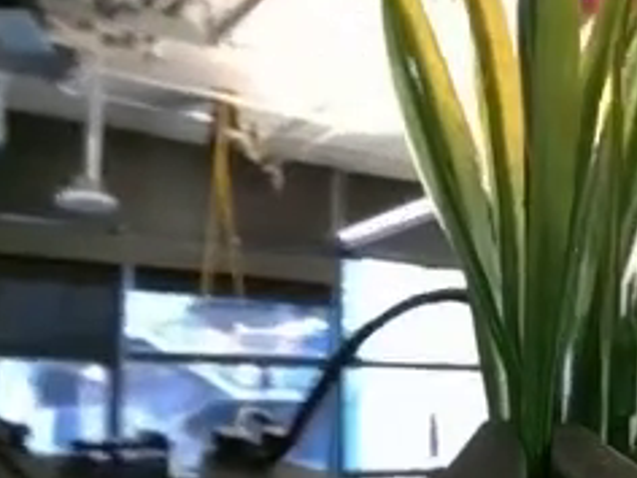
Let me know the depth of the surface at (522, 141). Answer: 10.5 cm.
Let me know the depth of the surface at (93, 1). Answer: 390.7 cm.
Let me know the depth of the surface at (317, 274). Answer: 525.8 cm.
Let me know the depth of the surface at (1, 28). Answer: 369.2 cm.
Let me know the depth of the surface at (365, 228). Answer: 536.1 cm.
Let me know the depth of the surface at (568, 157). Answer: 10.3 cm.
